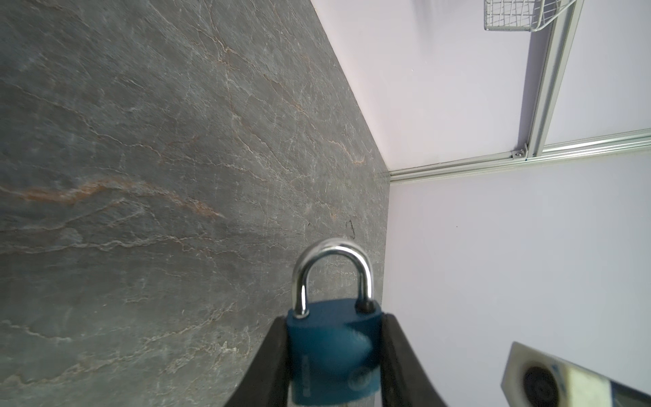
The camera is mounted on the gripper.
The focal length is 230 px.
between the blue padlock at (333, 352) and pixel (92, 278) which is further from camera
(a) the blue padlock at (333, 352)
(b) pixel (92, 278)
b
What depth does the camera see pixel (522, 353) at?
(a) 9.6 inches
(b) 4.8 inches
b
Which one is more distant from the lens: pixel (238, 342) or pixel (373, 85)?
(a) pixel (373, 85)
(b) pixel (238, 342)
a
